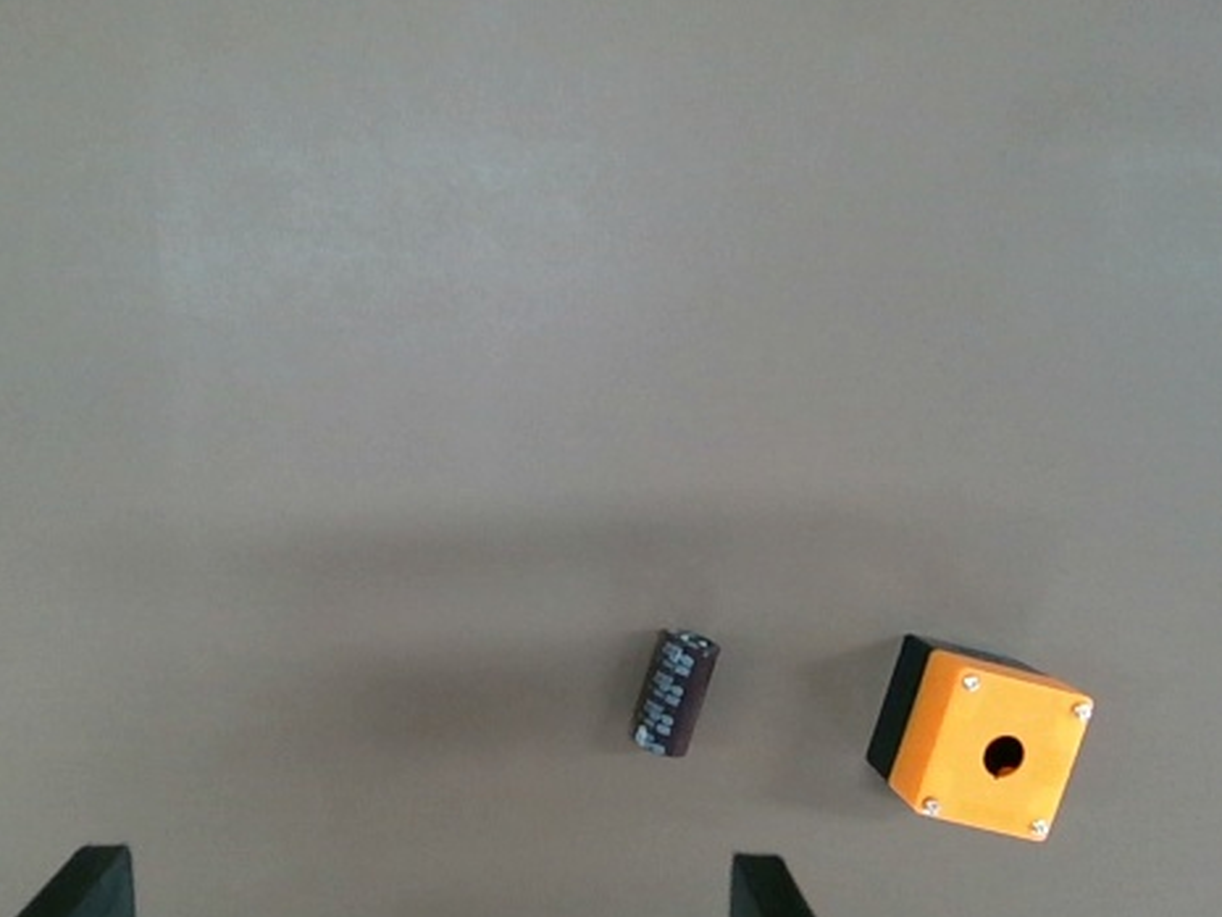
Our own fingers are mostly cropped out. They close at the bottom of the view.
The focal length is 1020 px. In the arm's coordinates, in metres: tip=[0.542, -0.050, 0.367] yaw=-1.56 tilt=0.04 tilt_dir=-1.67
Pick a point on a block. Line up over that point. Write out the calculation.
Block: at (676, 692)
Going straight down, the gripper lands at: (452, 537)
Gap right in the picture ≈ 0.115 m
Gap up in the picture ≈ -0.079 m
Picture right, in the arm's axes = (cos(yaw), sin(yaw)) = (cos(-1.56), sin(-1.56)) = (0.011, -1.000)
Picture up, in the arm's axes = (-sin(yaw), cos(yaw)) = (1.000, 0.011)
Move = gap right * picture right + gap up * picture up = 0.115 * (0.011, -1.000) + (-0.079) * (1.000, 0.011) = (-0.078, -0.116) m
Target = tip + move = (0.542, -0.050) + (-0.078, -0.116) = (0.464, -0.166) m
Distance to move = sqrt((-0.078)^2 + (-0.116)^2) = 0.140 m
Lined up before moving (within 0.02 m)? 0.140 >= 0.02, so no
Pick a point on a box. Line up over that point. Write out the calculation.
Box: at (981, 742)
Going straight down, the gripper lands at: (452, 537)
Gap right in the picture ≈ 0.260 m
Gap up in the picture ≈ -0.098 m
Picture right, in the arm's axes = (cos(yaw), sin(yaw)) = (cos(-1.56), sin(-1.56)) = (0.011, -1.000)
Picture up, in the arm's axes = (-sin(yaw), cos(yaw)) = (1.000, 0.011)
Move = gap right * picture right + gap up * picture up = 0.260 * (0.011, -1.000) + (-0.098) * (1.000, 0.011) = (-0.095, -0.261) m
Target = tip + move = (0.542, -0.050) + (-0.095, -0.261) = (0.447, -0.311) m
Distance to move = sqrt((-0.095)^2 + (-0.261)^2) = 0.278 m
Lined up before moving (within 0.02 m)? 0.278 >= 0.02, so no
